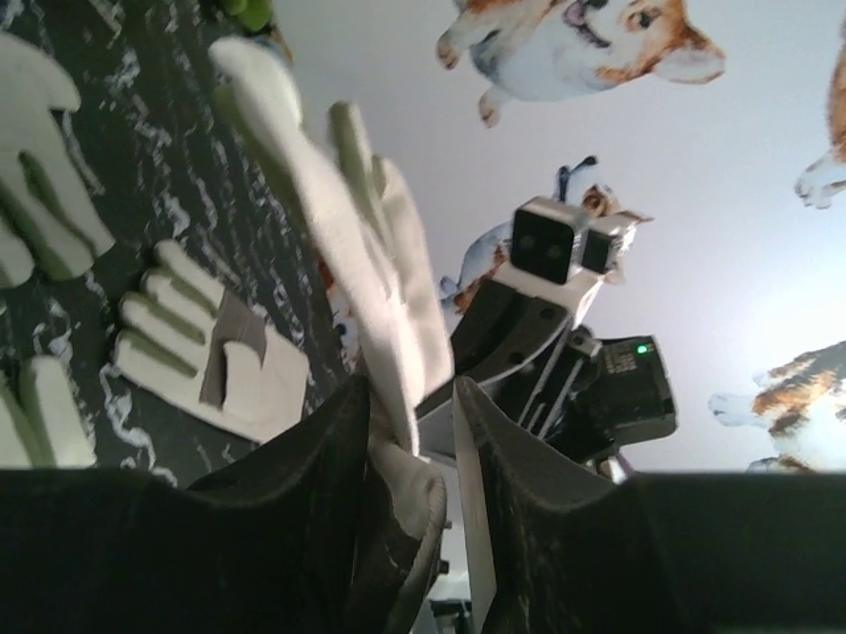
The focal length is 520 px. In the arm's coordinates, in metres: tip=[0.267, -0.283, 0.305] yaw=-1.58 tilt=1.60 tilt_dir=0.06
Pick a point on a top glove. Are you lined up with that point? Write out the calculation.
Top glove: pixel (348, 243)
Where the gripper would land if it went straight down: (392, 391)
Offset right in the image ≈ -0.038 m
Offset up in the image ≈ 0.022 m
Image right, in the arm's axes = (cos(yaw), sin(yaw)) = (cos(-1.58), sin(-1.58)) = (-0.009, -1.000)
Image up, in the arm's axes = (-sin(yaw), cos(yaw)) = (1.000, -0.009)
Move = offset right × image right + offset up × image up = -0.038 × (-0.009, -1.000) + 0.022 × (1.000, -0.009) = (0.022, 0.038) m
New position = tip + move = (0.267, -0.283) + (0.022, 0.038) = (0.289, -0.245) m
Distance to move = √(0.022² + 0.038²) = 0.044 m
Lined up (within 0.02 m)? 0.044 ≥ 0.02, so no
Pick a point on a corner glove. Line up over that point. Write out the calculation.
Corner glove: pixel (42, 435)
Where the gripper would land if it went straight down: (392, 391)
Offset right in the image ≈ 0.057 m (measured in the arm's xy plane; from this camera angle, the point appears left of the landing spot)
Offset up in the image ≈ 0.081 m (measured in the arm's xy plane; from this camera angle, the point appears below the landing spot)
Image right, in the arm's axes = (cos(yaw), sin(yaw)) = (cos(-1.58), sin(-1.58)) = (-0.009, -1.000)
Image up, in the arm's axes = (-sin(yaw), cos(yaw)) = (1.000, -0.009)
Move = offset right × image right + offset up × image up = 0.057 × (-0.009, -1.000) + 0.081 × (1.000, -0.009) = (0.080, -0.058) m
New position = tip + move = (0.267, -0.283) + (0.080, -0.058) = (0.347, -0.341) m
Distance to move = √(0.080² + (-0.058)²) = 0.099 m
Lined up already (within 0.02 m)? 0.099 ≥ 0.02, so no
